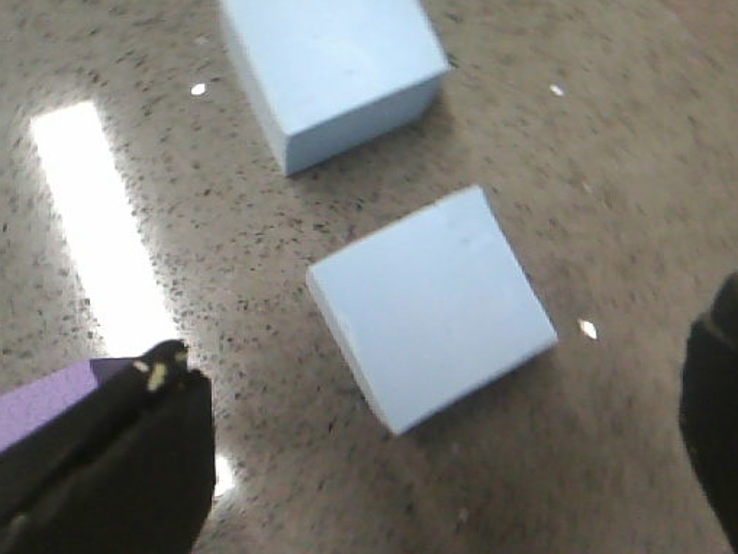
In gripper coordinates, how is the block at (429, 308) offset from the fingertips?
Left by 0.3 cm, down by 4.1 cm, forward by 9.7 cm
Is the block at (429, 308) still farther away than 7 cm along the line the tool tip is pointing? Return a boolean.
True
